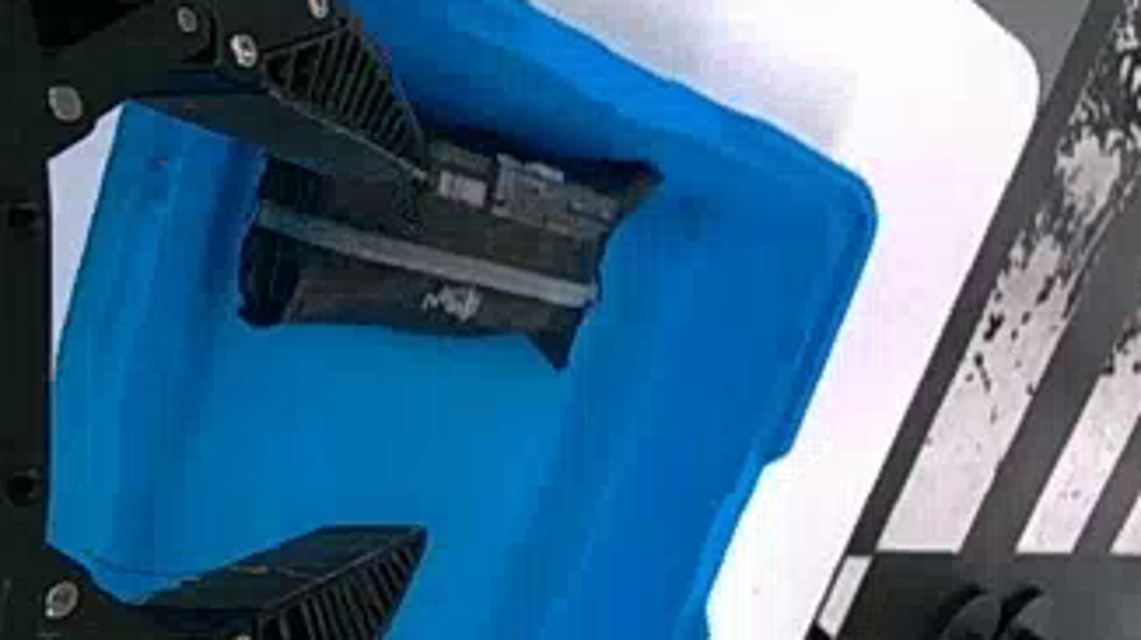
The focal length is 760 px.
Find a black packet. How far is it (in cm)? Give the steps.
Location: (460, 253)
Endpoints: (257, 217), (601, 262)
Apparent span = √((601 − 257)² + (262 − 217)²) = 347 px
True span ≈ 11.0 cm
Depth = focal length × true span / apparent span = 760 × 11.0 / 347 = 24.1 cm
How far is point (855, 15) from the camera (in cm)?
35.1
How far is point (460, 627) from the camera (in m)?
0.354
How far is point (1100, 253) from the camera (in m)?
2.027
